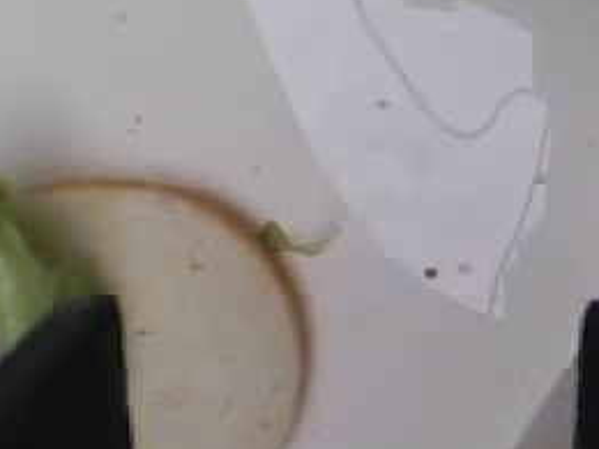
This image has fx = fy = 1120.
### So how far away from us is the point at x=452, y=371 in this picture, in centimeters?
27.5 cm

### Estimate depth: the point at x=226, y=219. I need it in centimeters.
26.4 cm

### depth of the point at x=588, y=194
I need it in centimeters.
25.1 cm

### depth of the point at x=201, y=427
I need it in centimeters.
28.1 cm

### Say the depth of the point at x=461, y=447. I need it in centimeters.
28.3 cm

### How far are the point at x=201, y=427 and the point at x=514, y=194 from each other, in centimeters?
9.4 cm

